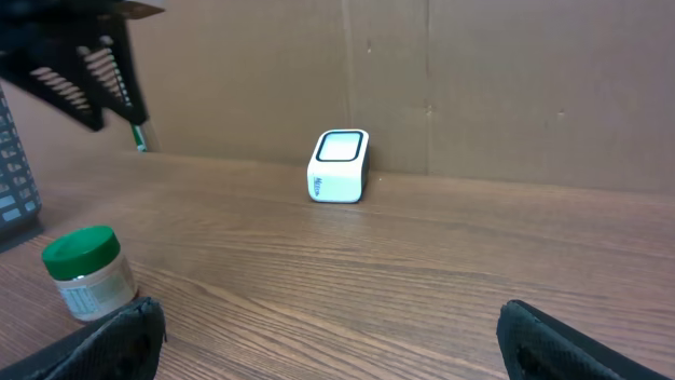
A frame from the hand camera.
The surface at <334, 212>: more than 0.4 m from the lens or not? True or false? True
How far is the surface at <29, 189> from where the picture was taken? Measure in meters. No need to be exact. It's about 0.53 m away.
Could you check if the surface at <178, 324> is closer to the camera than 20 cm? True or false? False
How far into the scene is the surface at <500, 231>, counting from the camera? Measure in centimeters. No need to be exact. Somewhere near 45 cm.
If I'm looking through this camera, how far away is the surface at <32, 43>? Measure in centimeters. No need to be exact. Looks like 22 cm.
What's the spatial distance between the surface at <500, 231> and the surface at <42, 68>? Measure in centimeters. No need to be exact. Just about 48 cm.
